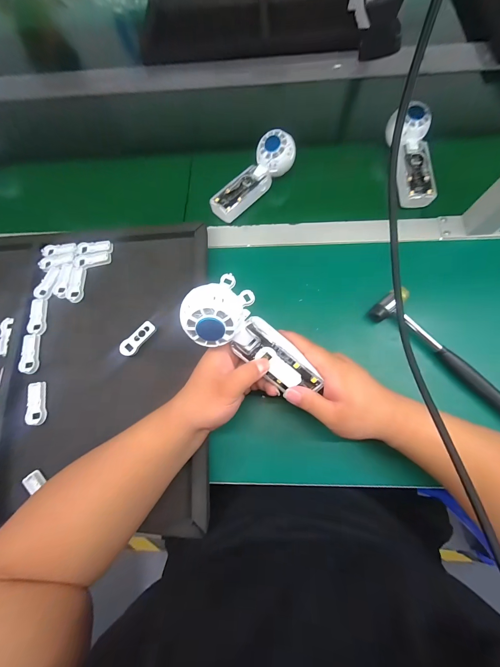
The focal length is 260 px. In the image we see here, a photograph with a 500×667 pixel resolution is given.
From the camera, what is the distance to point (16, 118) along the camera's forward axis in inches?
20.34

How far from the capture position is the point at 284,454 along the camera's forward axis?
1.253 feet

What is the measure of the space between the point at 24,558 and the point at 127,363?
20.9 centimetres

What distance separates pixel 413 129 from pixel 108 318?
1.869ft

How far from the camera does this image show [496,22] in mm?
550

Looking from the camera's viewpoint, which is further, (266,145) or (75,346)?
(266,145)

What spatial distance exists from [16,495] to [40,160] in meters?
0.674

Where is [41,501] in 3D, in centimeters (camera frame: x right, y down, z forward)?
(-21.8, 17.6, 26.8)

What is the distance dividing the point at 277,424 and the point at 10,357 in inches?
15.71

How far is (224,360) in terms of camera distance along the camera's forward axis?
285mm

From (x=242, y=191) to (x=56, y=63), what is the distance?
4.949 ft

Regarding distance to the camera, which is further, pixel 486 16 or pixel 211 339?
pixel 486 16

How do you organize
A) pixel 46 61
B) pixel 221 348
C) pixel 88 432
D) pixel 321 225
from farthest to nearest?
pixel 46 61 → pixel 321 225 → pixel 88 432 → pixel 221 348

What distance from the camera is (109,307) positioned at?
1.294ft

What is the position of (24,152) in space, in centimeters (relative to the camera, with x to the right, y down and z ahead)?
(-48.0, -38.7, 54.7)

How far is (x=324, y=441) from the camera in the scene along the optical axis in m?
0.376

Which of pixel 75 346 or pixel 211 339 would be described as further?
pixel 75 346

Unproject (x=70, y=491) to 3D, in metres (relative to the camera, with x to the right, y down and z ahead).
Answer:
(-0.184, 0.161, 0.262)

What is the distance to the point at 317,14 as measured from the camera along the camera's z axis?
1.777 feet

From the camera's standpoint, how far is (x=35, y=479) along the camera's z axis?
1.085 feet

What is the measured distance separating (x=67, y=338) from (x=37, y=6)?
61.16 inches

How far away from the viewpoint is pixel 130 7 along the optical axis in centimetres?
72.6

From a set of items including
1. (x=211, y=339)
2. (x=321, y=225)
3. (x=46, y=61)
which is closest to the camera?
(x=211, y=339)
